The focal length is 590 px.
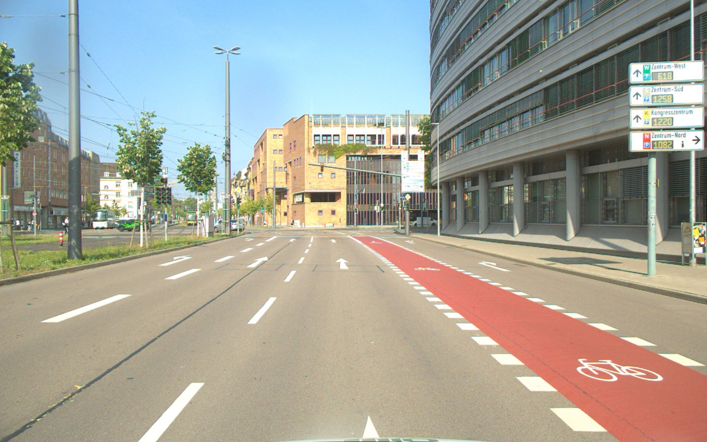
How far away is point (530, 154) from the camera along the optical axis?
30.0m

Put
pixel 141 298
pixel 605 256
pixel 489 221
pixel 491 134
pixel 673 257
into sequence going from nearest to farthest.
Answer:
pixel 141 298 < pixel 673 257 < pixel 605 256 < pixel 491 134 < pixel 489 221

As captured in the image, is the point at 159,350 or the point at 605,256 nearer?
the point at 159,350

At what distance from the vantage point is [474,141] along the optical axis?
3887 centimetres

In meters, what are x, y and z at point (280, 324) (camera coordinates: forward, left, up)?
(8.49, 1.12, -1.46)

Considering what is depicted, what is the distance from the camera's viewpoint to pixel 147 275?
1530 cm

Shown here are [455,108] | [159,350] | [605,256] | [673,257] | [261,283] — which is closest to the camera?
[159,350]

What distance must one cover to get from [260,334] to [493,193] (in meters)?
33.1

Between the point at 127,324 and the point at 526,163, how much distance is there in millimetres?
28333

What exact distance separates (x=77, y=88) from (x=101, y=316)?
1135 centimetres

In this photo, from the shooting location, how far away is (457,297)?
11800 millimetres

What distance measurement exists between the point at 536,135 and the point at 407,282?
17.2 m

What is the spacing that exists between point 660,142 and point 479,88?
75.7ft

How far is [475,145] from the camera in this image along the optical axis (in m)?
38.9

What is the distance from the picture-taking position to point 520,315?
31.6 feet

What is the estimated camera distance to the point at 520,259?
75.4 ft

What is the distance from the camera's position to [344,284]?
1396cm

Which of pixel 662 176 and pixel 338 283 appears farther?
pixel 662 176

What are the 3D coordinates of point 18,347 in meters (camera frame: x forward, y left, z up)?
(6.85, 3.93, -1.43)

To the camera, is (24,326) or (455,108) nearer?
(24,326)

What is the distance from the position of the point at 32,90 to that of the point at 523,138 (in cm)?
2279

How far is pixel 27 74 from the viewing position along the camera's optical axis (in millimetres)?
14845

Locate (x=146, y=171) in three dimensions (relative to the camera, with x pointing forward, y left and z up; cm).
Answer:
(2548, 911, 187)
